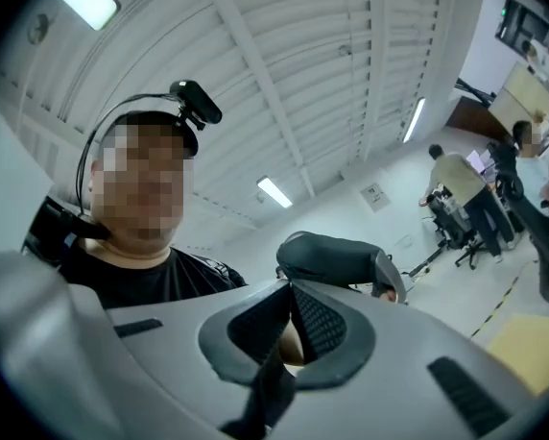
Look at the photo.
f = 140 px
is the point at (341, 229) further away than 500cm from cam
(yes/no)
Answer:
no
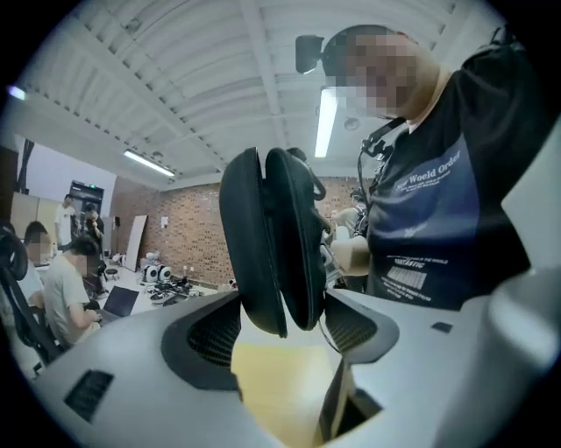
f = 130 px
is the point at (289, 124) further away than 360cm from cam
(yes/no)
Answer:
no
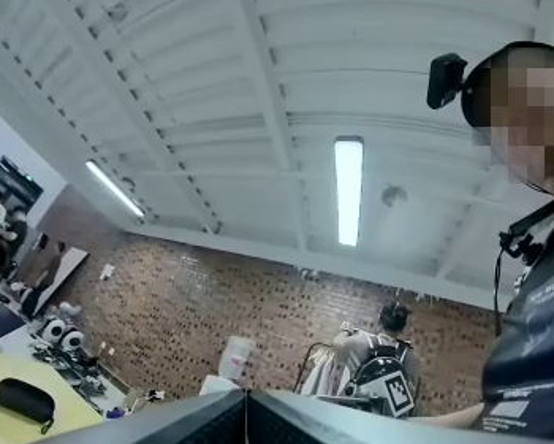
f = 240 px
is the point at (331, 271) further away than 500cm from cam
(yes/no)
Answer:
no
